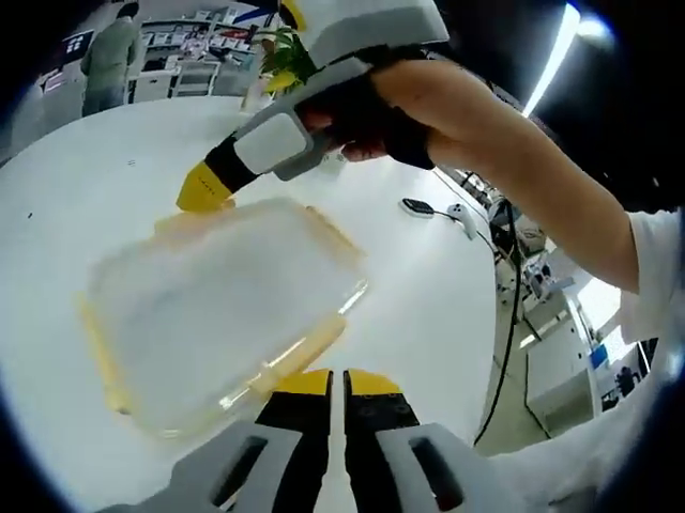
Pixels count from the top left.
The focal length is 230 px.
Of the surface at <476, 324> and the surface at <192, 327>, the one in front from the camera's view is the surface at <192, 327>.
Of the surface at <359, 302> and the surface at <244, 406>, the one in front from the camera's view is the surface at <244, 406>.
